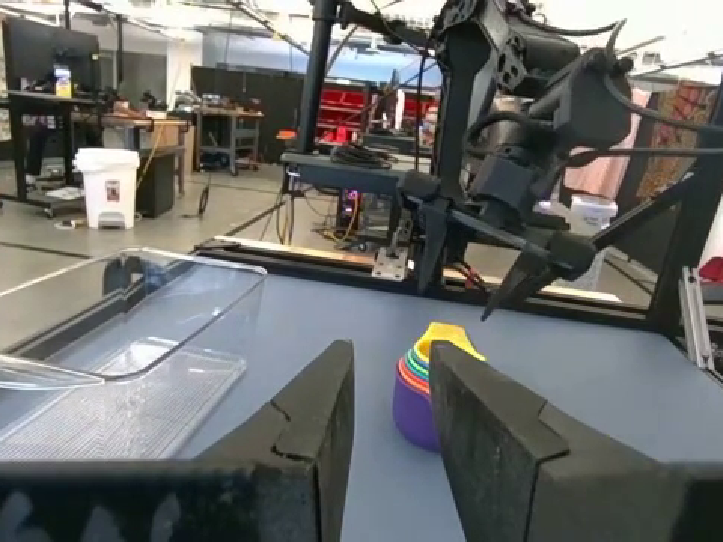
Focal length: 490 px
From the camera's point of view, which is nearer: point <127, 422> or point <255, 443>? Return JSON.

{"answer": "point <255, 443>"}

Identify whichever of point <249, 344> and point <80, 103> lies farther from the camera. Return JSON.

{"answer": "point <80, 103>"}

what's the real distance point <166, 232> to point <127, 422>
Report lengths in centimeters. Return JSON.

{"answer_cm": 408}

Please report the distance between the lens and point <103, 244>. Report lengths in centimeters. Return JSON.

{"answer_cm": 373}

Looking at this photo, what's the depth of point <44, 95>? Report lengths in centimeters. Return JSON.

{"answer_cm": 410}

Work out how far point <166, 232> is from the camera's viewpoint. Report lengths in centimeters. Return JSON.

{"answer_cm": 417}

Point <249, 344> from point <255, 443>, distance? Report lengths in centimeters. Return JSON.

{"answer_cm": 46}

